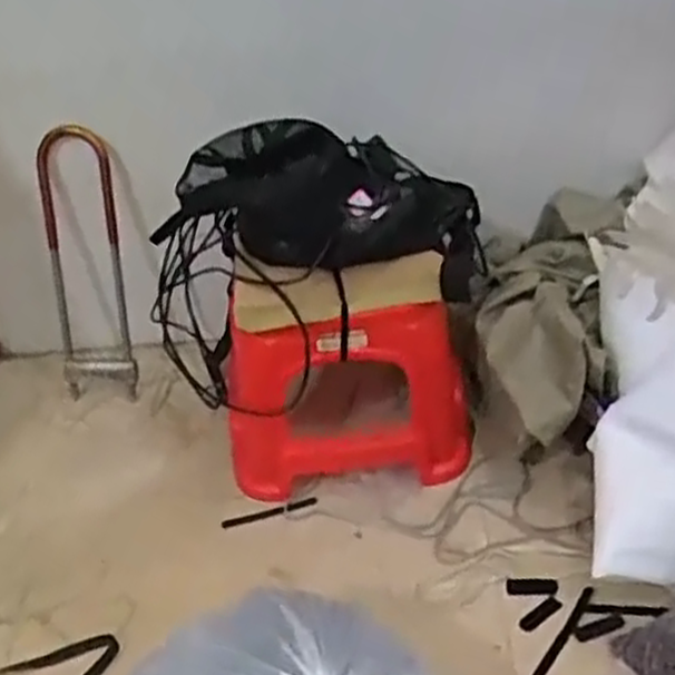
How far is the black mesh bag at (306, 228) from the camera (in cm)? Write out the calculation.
Endpoints: (162, 343), (476, 194)
True size ≈ 41.2 cm
Size in the image = sqrt((476 - 162)^2 + (343 - 194)^2) = 348 px
Focal length ≈ 890 px
Distance from the camera = focal length * true size / size in the image = 890 * 41.2 / 348 = 105.4 cm
